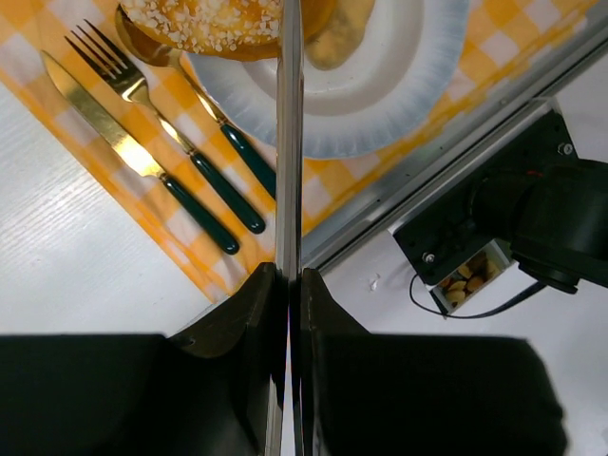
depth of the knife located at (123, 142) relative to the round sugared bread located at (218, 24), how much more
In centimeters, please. around 11.1 centimetres
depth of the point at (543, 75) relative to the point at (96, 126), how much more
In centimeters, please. around 9.2 centimetres
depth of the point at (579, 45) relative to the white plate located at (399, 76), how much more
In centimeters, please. around 6.5 centimetres
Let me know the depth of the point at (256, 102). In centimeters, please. around 26.5 centimetres
